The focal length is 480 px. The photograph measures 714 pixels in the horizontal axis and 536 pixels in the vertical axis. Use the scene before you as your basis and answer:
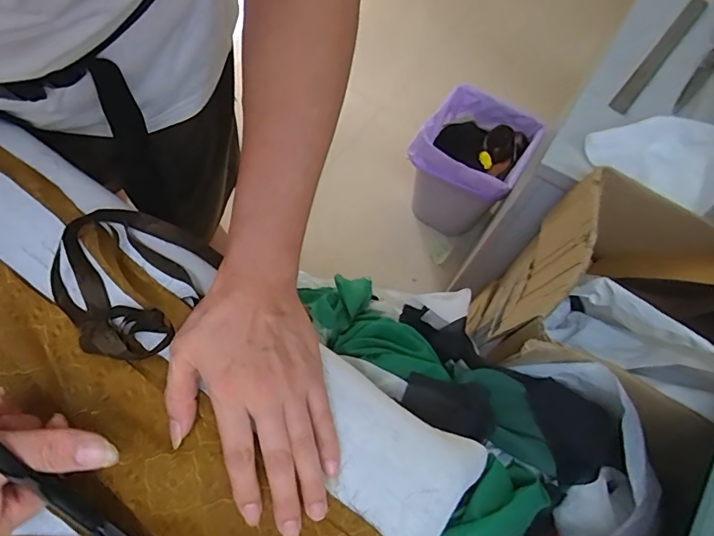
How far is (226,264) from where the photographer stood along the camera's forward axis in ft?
1.13

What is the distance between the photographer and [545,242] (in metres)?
0.69

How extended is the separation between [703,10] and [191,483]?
1035mm

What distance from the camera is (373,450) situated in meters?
0.34

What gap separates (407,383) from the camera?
0.54m

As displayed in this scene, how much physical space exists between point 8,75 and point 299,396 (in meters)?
0.29

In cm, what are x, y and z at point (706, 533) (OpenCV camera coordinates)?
(24.3, 18.6, 36.5)

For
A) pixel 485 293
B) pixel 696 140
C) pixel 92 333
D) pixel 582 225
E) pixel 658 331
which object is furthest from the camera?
pixel 485 293

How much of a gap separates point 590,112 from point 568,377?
43.3 cm

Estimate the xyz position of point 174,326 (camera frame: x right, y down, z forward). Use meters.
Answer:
(-0.140, 0.045, 0.355)

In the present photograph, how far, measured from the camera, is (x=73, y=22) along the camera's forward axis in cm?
28.4

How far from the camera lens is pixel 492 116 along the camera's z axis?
4.056 feet

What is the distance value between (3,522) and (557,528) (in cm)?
49.3

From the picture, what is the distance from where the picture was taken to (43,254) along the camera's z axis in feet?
1.24

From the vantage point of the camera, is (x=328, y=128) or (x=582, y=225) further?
(x=582, y=225)

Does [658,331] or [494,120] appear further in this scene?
[494,120]

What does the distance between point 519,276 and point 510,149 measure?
1.679 feet

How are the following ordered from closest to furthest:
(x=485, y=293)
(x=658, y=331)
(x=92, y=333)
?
1. (x=92, y=333)
2. (x=658, y=331)
3. (x=485, y=293)

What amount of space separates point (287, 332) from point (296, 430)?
2.73 inches

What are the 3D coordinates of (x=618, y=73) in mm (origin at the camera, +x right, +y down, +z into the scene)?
(412, -309, 813)

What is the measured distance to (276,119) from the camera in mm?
323

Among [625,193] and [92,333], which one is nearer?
[92,333]

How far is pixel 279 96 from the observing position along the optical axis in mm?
318
